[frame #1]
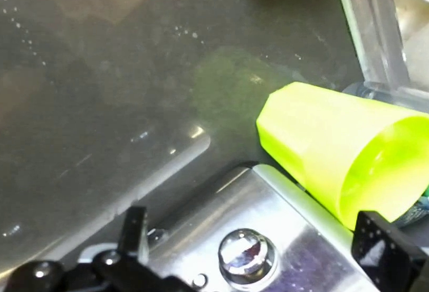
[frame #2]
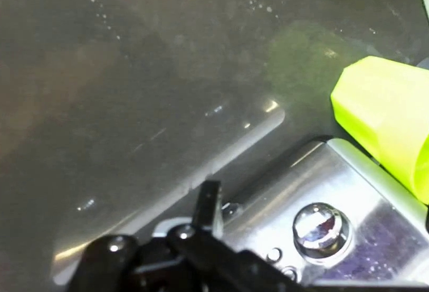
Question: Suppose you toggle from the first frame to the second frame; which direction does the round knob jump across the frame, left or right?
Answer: right

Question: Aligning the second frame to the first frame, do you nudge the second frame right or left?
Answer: left

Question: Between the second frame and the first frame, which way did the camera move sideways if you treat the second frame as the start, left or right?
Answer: right

